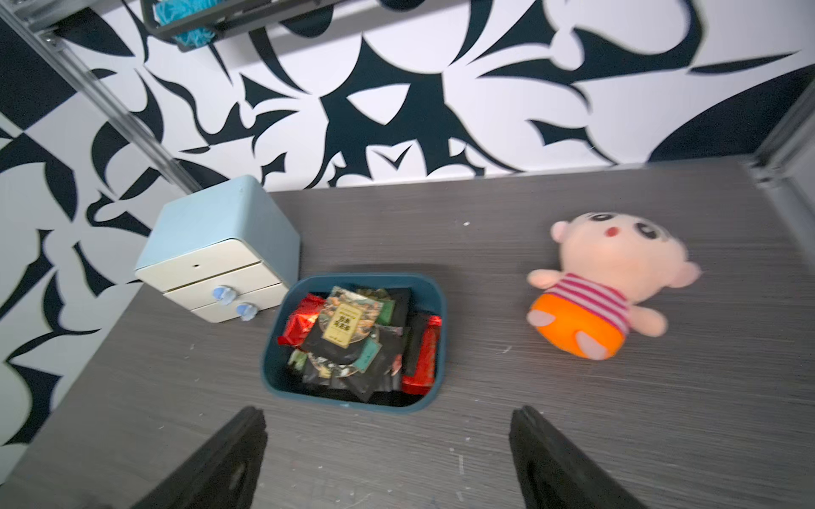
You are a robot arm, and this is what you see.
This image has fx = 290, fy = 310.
Depth estimate for the tea bags at (343, 324), please. Report lengths in millimetres. Just the number.
Answer:
376
Sideways distance, fingertips to the plush doll at (604, 291)? Report lengths in millimetres.
Answer:
228 right
Forward gap along the tool axis between gripper tips and the plush doll at (604, 291)? Report lengths in millimetres. Just the number.
Answer:
203
